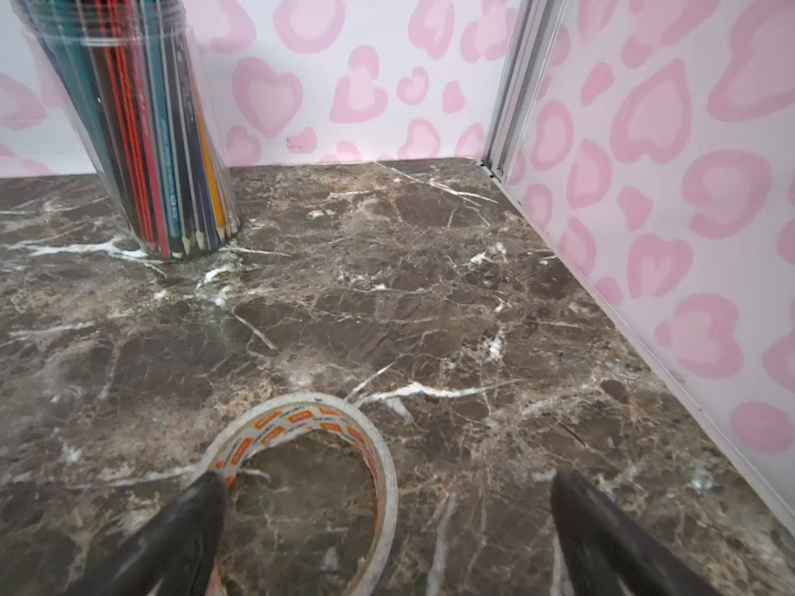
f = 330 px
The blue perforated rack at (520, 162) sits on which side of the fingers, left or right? Blue perforated rack not visible.
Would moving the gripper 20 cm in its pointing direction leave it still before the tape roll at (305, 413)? No.
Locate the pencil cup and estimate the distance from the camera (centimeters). (135, 128), 20.5 cm
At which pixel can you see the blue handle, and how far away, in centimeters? Not in view.
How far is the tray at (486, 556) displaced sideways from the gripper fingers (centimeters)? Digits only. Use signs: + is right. Not found.
